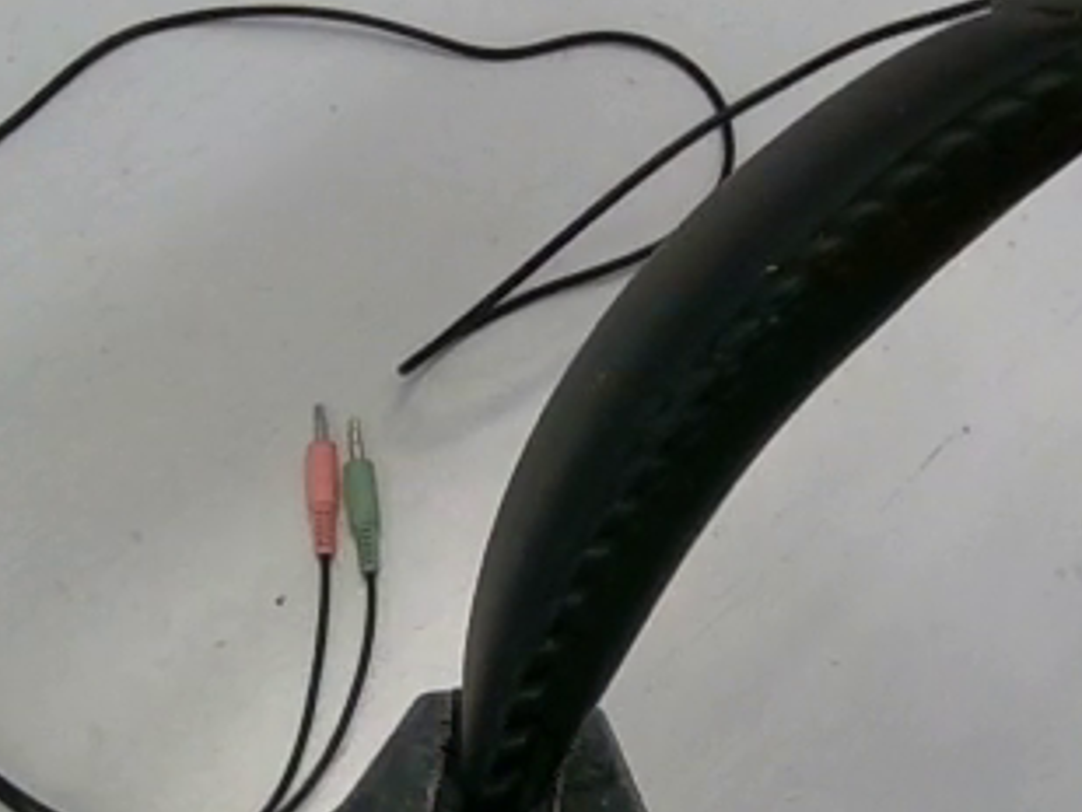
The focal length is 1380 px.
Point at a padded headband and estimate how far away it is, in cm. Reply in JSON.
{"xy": [919, 155], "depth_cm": 9.6}
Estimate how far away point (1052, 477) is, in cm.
42.1
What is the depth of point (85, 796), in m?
0.350
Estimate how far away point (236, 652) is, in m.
0.368
